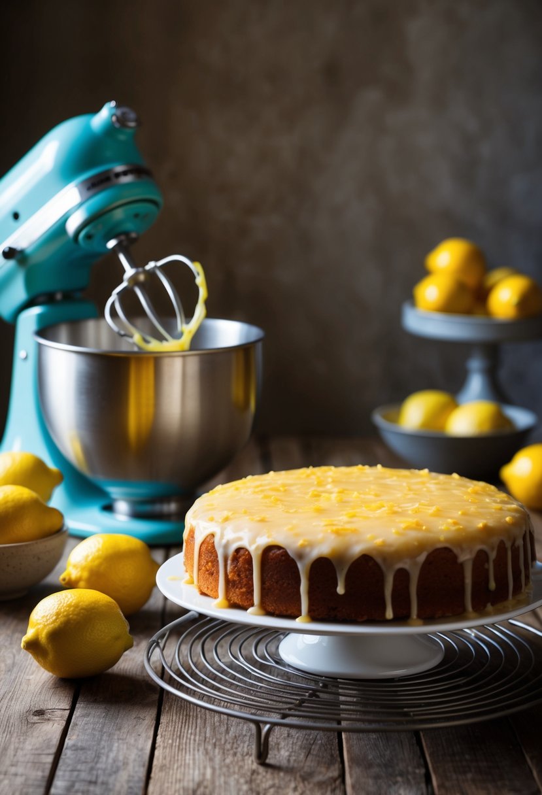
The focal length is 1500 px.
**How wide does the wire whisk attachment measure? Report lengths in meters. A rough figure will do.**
0.1 metres

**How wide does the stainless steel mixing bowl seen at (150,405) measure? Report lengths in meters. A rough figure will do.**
0.2 metres

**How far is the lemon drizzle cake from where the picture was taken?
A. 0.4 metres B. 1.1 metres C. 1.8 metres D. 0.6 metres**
B. 1.1 metres

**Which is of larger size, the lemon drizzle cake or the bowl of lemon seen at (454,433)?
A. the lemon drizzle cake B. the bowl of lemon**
A. the lemon drizzle cake

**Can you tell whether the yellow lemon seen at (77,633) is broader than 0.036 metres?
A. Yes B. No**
A. Yes

